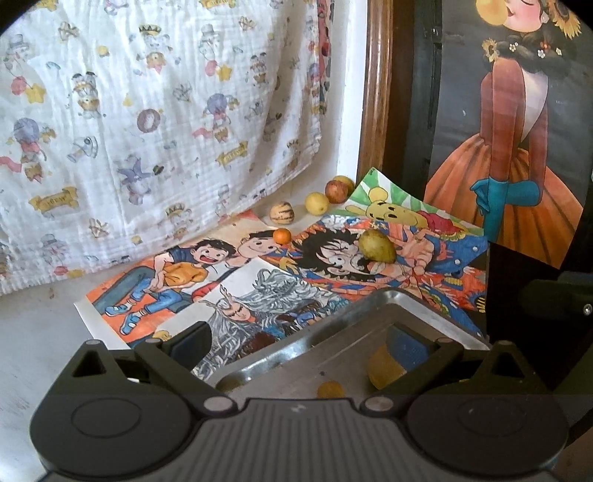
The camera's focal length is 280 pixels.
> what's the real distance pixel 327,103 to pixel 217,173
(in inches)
Just about 16.4 in.
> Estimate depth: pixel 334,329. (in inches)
It's about 12.8 in away.
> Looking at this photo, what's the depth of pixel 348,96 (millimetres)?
Its depth is about 705 mm.
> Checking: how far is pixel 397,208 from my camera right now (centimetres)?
It's 71.3 cm away.
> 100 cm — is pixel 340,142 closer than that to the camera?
Yes.
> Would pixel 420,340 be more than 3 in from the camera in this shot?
Yes.
